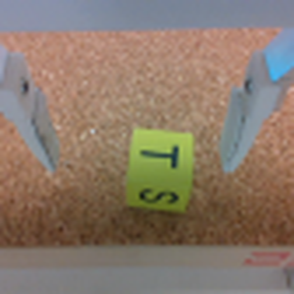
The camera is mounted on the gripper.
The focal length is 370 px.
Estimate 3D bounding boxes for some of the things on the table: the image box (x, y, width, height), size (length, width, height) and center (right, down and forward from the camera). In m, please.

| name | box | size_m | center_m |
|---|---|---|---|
| yellow-green letter block | [126, 130, 66, 84] | [0.037, 0.035, 0.035] | [0.009, 0.015, 0.214] |

